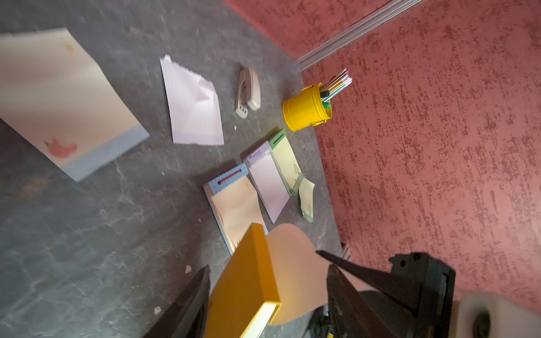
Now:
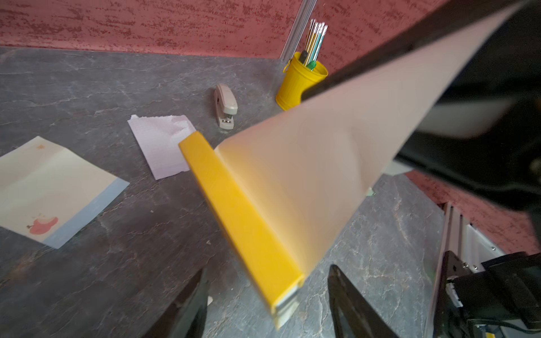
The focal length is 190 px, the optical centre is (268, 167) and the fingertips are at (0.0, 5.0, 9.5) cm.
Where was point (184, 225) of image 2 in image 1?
[185, 197]
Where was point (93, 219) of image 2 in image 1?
[110, 161]
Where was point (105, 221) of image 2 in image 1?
[121, 167]
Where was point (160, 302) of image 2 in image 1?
[153, 260]
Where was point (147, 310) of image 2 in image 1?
[142, 264]
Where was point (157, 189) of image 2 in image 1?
[172, 153]
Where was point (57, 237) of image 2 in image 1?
[74, 167]
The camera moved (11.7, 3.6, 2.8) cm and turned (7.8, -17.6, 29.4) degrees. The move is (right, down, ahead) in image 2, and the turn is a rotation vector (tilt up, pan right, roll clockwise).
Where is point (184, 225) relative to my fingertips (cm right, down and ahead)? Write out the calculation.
Match in image 1: (185, 197)
Lens distortion: small
Without the rotation = (185, 197) rotated by (-7.8, 17.6, -29.4) degrees = (274, 242)
Parallax in x = 274 − 184 = 90 px
Pixels from centre = 274 − 268 = 6 px
Depth = (focal length × move right − pixels from centre × move ahead) / parallax = (190 × 11.7 − 6 × 2.8) / 90 = (2223 − 16.8) / 90 = 2206.2 / 90 = 24.5 cm
Right of the camera ≈ -10.8 cm
Down from the camera ≈ 6.9 cm
From the fingertips = (right, down, depth) − fingertips = (-10.8, 6.9, 24.5) − (0.0, 5.0, 9.5) = (-10.8, 1.9, 15.0) cm
Would the fingertips close on that exact spot? no
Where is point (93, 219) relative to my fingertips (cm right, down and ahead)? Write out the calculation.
Match in image 1: (110, 161)
Lens distortion: small
Without the rotation = (110, 161) rotated by (-7.8, 17.6, -29.4) degrees = (206, 239)
Parallax in x = 206 − 93 = 113 px
Pixels from centre = 206 − 268 = -62 px
Depth = (focal length × move right − pixels from centre × move ahead) / parallax = (190 × 11.7 − (-62) × 2.8) / 113 = (2223 − (-173.6)) / 113 = 2396.6 / 113 = 21.2 cm
Right of the camera ≈ -19.6 cm
Down from the camera ≈ 5.5 cm
From the fingertips = (right, down, depth) − fingertips = (-19.6, 5.5, 21.2) − (0.0, 5.0, 9.5) = (-19.6, 0.5, 11.7) cm
Would the fingertips close on that exact spot? no
